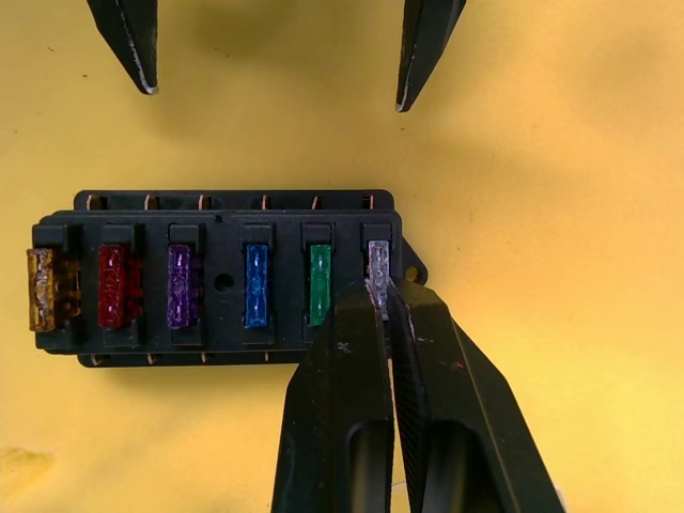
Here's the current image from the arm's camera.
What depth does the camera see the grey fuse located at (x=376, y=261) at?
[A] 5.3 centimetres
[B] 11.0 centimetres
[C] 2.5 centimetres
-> [B] 11.0 centimetres
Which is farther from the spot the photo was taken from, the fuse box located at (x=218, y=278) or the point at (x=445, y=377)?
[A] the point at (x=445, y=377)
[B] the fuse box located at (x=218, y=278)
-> [B] the fuse box located at (x=218, y=278)
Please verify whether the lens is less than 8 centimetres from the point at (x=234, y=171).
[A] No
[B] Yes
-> [A] No
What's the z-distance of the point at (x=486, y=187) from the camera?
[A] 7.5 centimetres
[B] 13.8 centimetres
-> [B] 13.8 centimetres
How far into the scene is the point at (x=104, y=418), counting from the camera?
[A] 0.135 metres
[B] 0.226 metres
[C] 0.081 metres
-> [A] 0.135 metres
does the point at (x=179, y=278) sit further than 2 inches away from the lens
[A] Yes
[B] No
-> [A] Yes
